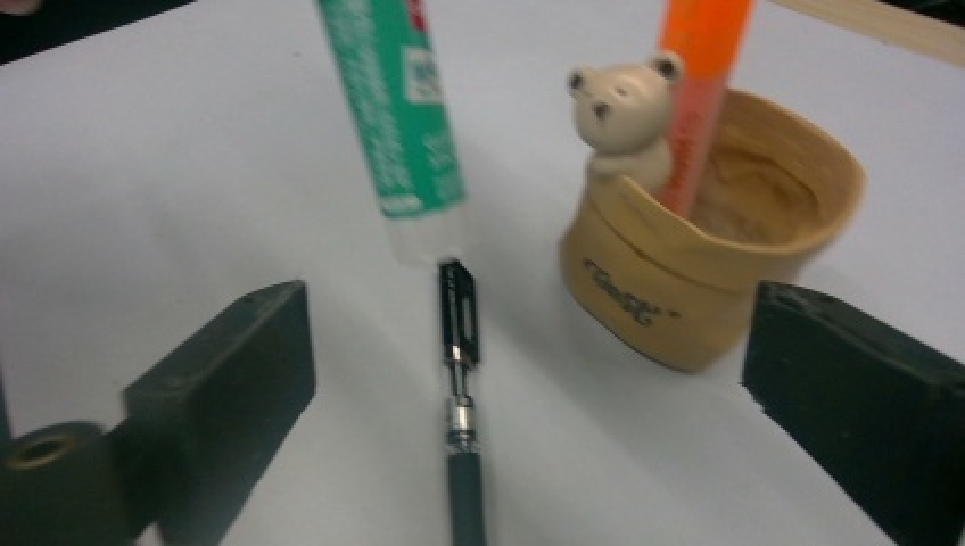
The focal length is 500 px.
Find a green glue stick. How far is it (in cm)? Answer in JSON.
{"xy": [376, 28], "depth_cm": 11.4}
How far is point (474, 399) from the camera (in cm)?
18.9
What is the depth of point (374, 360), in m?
0.201
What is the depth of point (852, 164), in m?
0.144
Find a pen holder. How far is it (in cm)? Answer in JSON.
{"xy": [665, 271], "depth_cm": 15.0}
